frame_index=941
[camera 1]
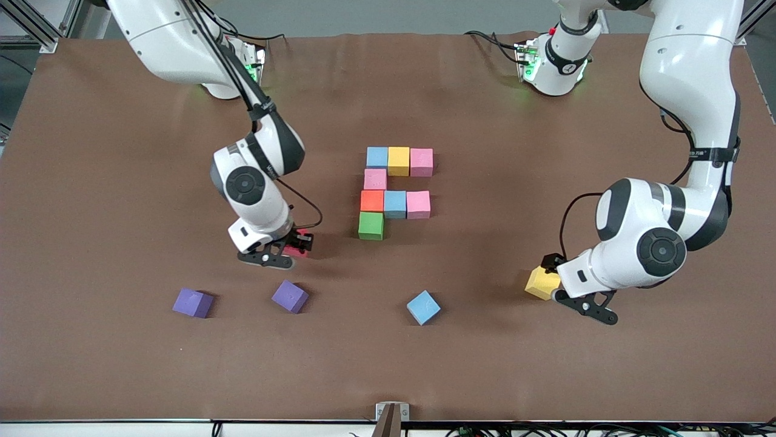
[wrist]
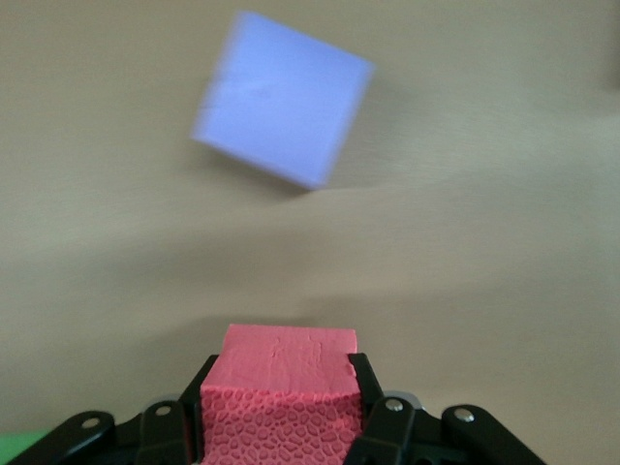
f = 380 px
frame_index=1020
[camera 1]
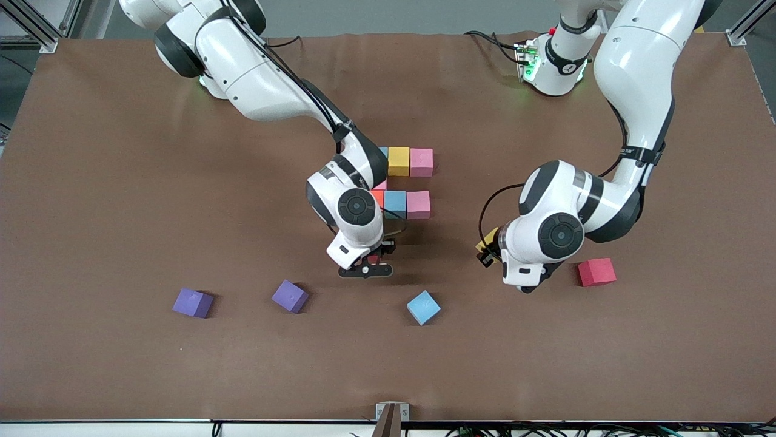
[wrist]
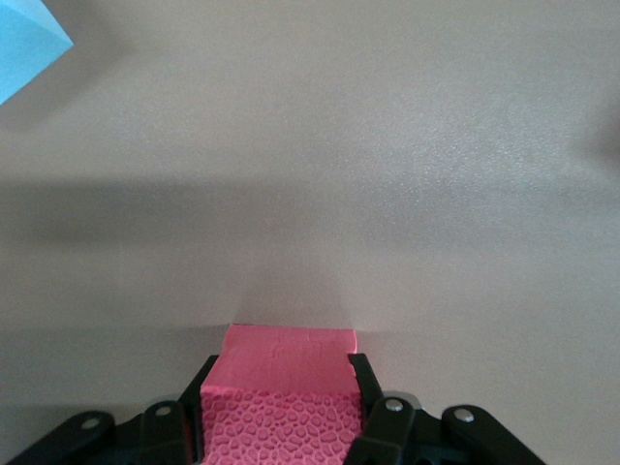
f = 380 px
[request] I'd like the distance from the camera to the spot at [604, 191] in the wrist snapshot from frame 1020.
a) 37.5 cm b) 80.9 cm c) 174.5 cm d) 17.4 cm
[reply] d
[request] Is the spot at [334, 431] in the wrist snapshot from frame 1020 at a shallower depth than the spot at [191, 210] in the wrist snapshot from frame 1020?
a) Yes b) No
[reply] a
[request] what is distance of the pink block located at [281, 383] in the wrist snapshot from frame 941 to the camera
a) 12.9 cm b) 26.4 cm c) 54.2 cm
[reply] a
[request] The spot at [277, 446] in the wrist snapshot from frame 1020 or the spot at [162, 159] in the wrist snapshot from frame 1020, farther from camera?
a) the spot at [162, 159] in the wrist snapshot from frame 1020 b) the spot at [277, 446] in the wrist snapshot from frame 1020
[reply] a
